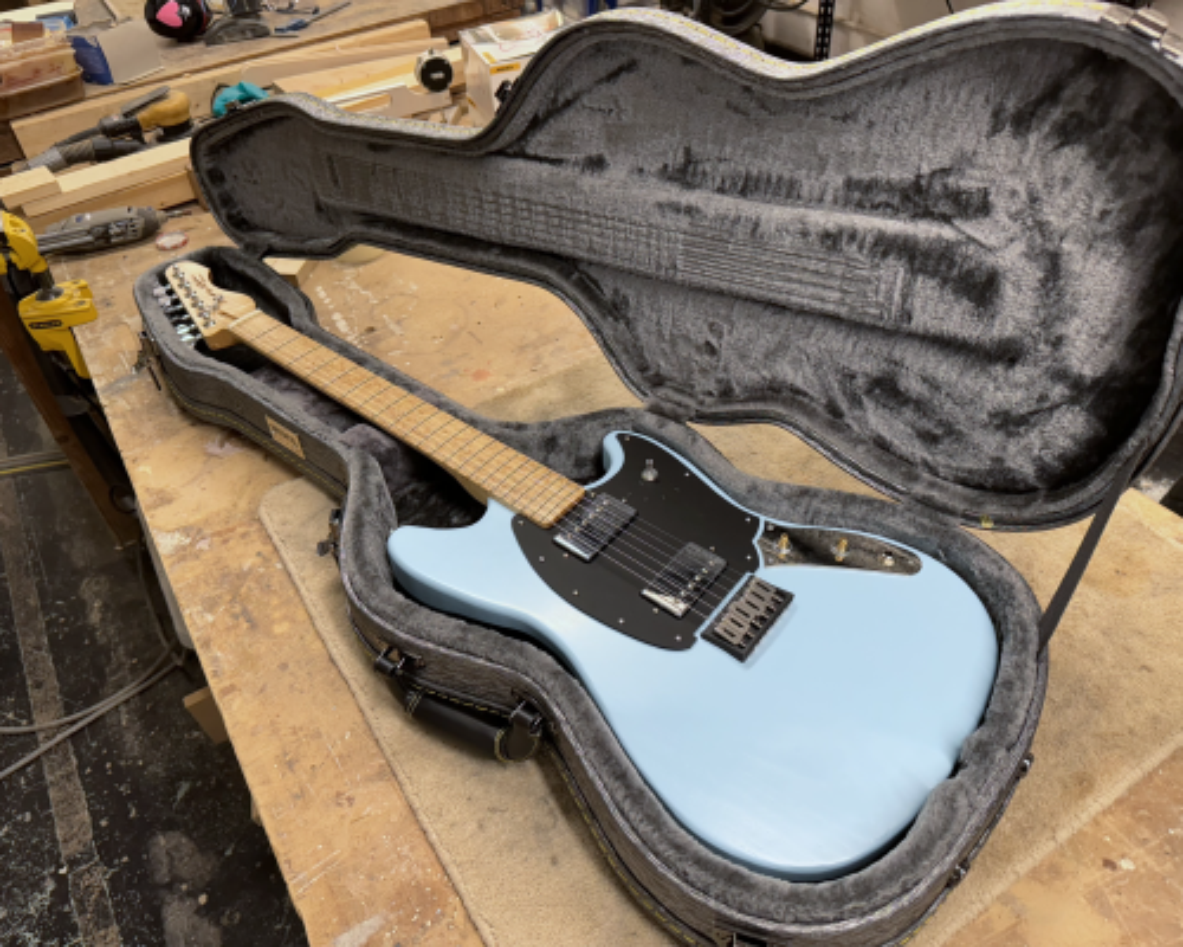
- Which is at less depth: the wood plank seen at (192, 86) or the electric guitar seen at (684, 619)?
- Should be the electric guitar.
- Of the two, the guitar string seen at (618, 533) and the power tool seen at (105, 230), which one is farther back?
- The power tool, I'd say.
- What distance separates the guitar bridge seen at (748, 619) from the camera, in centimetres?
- It's roughly 84.0 centimetres from the lens.
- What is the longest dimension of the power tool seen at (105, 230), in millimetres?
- Around 242 millimetres long.
